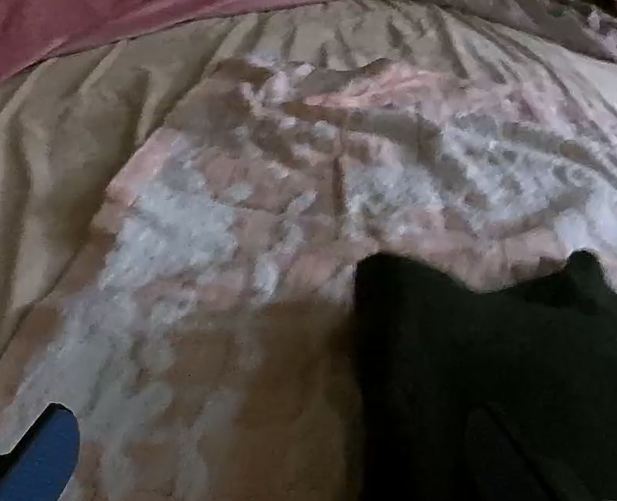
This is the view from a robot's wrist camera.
**Of the point at 491,385 and the point at 58,58, which has the smaller depth?**
point at 491,385

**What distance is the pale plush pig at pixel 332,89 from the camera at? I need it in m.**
Not in view.

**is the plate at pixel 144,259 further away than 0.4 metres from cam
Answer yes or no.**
Not in view.

**The blanket at pixel 192,289 is how far from the camera? I need it in m.**
0.246

